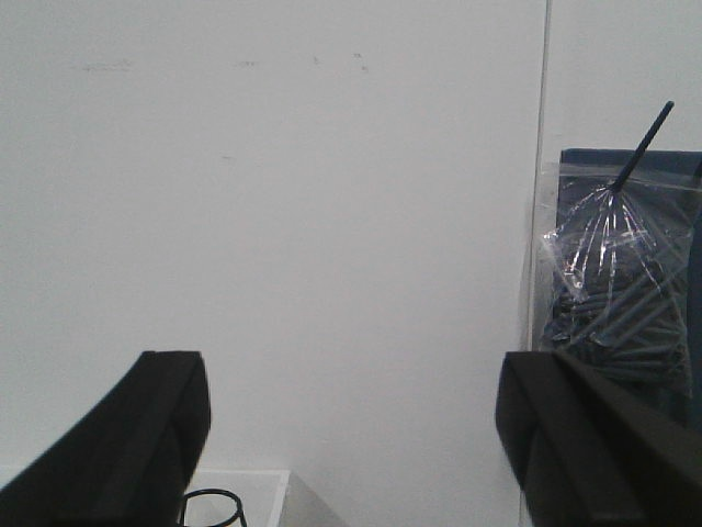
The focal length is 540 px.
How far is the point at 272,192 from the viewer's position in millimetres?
715

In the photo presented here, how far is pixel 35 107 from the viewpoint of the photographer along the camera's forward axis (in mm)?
708

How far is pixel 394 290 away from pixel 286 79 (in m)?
0.310

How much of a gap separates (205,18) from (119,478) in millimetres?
717

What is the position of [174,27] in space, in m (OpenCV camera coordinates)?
(-0.223, -0.282, 0.697)

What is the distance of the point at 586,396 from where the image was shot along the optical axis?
95 millimetres

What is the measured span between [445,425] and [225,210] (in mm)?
416

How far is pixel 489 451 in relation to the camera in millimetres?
743

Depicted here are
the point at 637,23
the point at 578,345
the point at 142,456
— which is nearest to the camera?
the point at 142,456

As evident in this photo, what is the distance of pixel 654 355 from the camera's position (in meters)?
0.639

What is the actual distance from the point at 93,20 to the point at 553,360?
76.2 cm

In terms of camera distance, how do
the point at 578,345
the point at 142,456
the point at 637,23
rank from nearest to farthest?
the point at 142,456, the point at 578,345, the point at 637,23

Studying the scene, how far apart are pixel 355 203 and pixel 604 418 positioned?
0.634 meters

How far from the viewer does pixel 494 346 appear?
731 millimetres

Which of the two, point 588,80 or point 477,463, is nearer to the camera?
point 588,80

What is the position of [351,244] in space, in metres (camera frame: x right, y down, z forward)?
(0.003, -0.005, 0.721)

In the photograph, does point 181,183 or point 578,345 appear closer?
point 578,345

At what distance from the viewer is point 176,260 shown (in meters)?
0.725

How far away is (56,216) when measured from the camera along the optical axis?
72.0 centimetres

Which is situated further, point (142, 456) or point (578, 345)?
point (578, 345)

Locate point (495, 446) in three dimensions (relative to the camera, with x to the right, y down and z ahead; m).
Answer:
(0.199, 0.270, 0.743)

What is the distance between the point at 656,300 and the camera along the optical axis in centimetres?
64.1

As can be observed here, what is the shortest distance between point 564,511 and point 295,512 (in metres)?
0.760
